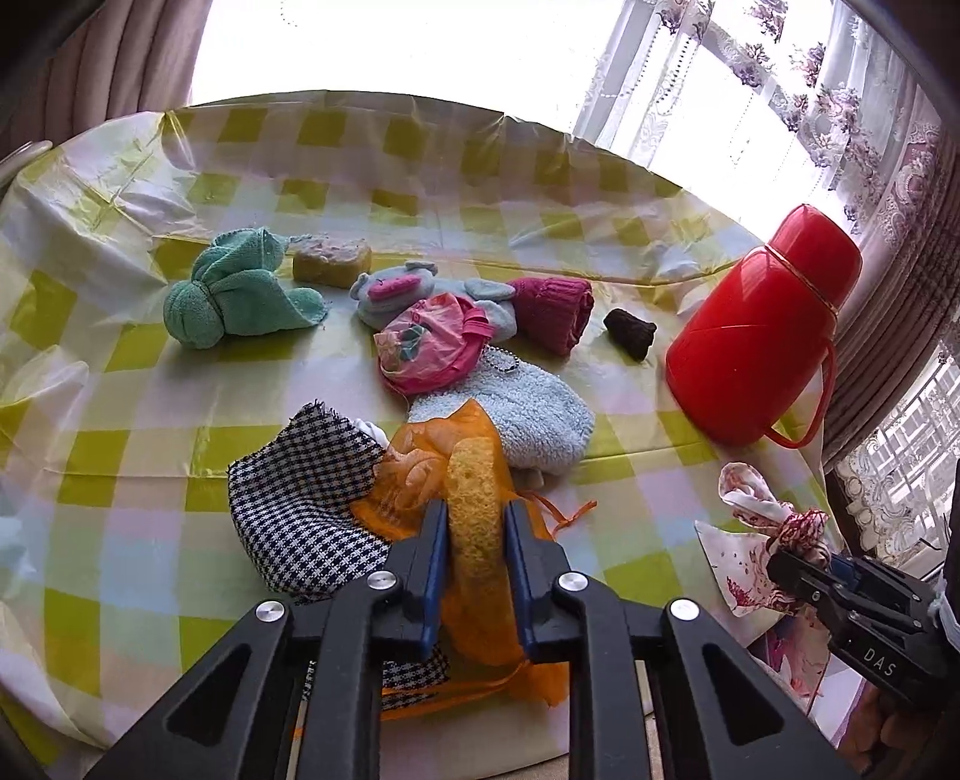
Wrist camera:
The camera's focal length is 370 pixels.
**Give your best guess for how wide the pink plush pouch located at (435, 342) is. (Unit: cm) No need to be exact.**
7

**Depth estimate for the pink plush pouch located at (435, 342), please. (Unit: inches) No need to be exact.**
9

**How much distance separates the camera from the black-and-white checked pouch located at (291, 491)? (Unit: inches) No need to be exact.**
5

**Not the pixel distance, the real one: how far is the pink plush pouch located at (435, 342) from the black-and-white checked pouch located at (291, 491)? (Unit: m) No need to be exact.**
0.13

